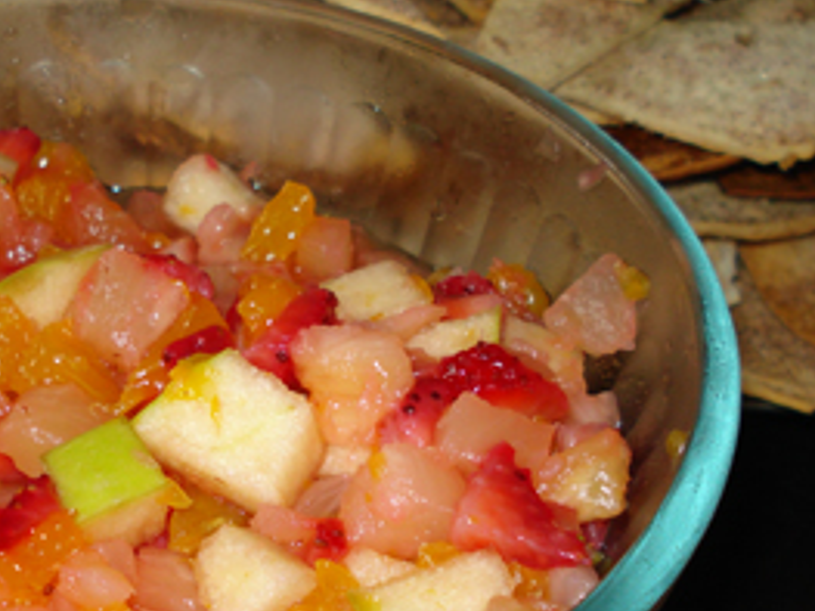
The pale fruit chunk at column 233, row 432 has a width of 23 millimeters.
